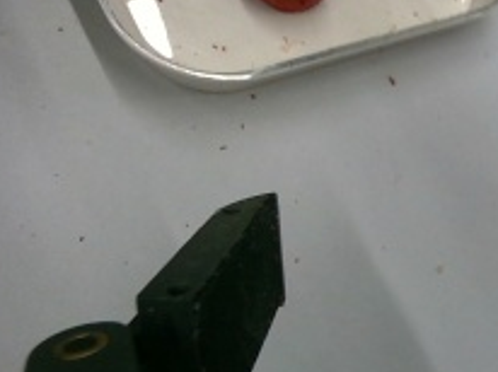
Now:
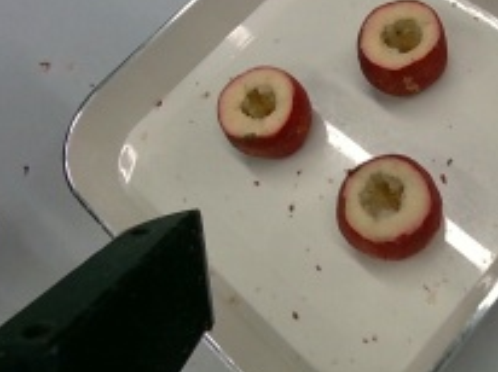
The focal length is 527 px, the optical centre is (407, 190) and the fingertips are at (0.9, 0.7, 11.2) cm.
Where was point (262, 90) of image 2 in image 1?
out of view
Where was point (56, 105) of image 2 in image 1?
out of view
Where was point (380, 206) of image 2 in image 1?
out of view
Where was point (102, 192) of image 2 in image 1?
out of view
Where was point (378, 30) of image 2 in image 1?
out of view
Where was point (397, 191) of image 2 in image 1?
out of view
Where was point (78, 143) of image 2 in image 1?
out of view
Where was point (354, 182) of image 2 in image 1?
out of view
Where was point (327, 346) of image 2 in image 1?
[178, 33]
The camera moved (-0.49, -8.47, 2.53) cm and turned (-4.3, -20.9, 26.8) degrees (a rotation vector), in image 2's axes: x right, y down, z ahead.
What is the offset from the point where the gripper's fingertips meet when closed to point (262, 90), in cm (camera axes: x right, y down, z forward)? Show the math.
Match in image 1: out of view, so can't triangulate
Depth by eye: about 17.1 cm
Right of the camera = (x - centre x) * depth / focal length = (262 - 407) * 17.1 / 527 = -4.7 cm
Down from the camera = (y - centre y) * depth / focal length = (90 - 190) * 17.1 / 527 = -3.2 cm
Offset = (right, down, depth) - fingertips = (-4.7, -3.2, 17.1) - (0.9, 0.7, 11.2) = (-5.6, -3.9, 5.9) cm
Would the fingertips close on that exact spot? no
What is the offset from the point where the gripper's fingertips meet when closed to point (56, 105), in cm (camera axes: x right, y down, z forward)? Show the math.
Match in image 1: out of view, so can't triangulate
Depth by eye: about 20.7 cm
Right of the camera = (x - centre x) * depth / focal length = (56 - 407) * 20.7 / 527 = -13.8 cm
Down from the camera = (y - centre y) * depth / focal length = (105 - 190) * 20.7 / 527 = -3.3 cm
Offset = (right, down, depth) - fingertips = (-13.8, -3.3, 20.7) - (0.9, 0.7, 11.2) = (-14.7, -4.0, 9.5) cm
Would the fingertips close on that exact spot? no
